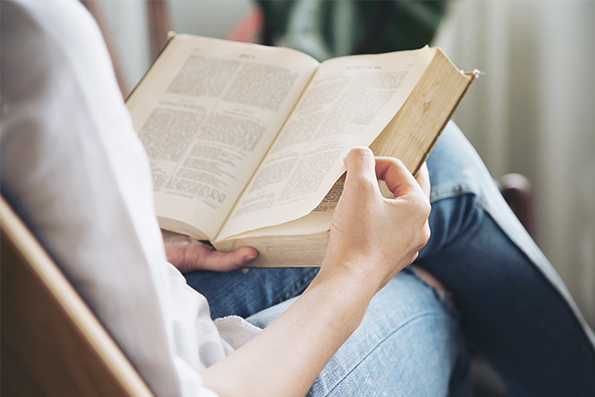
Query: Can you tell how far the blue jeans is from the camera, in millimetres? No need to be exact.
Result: 615 mm
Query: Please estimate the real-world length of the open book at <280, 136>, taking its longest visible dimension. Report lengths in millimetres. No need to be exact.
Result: 284 mm
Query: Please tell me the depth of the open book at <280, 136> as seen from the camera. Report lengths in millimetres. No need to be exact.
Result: 600 mm
